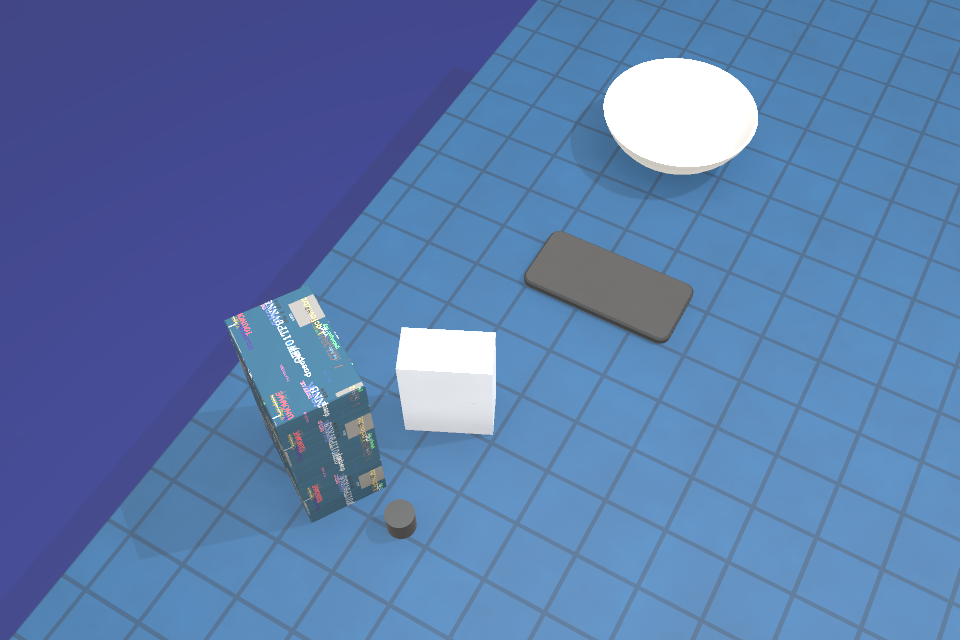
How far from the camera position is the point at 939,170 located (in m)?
0.99

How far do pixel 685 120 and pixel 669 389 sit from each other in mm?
315

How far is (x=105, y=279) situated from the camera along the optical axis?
1.71m

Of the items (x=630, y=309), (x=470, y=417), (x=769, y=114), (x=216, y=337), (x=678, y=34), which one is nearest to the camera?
(x=470, y=417)

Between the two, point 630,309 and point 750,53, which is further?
point 750,53

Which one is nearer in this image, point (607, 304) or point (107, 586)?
point (107, 586)

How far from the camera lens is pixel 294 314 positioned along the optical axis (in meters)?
0.71

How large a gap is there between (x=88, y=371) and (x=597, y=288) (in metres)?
1.01

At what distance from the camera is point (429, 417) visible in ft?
2.68

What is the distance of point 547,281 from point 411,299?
12.3 centimetres

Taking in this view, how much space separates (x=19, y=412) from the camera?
156.9 cm

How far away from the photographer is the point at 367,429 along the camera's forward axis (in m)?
0.72

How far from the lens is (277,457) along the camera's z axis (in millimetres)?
825

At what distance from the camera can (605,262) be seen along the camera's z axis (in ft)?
3.02

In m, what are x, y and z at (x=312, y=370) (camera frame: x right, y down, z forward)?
(-0.113, 0.034, 0.687)

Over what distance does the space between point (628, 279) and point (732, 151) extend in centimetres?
17.8

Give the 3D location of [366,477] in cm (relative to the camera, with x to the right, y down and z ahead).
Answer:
(-8.7, 12.0, 78.0)
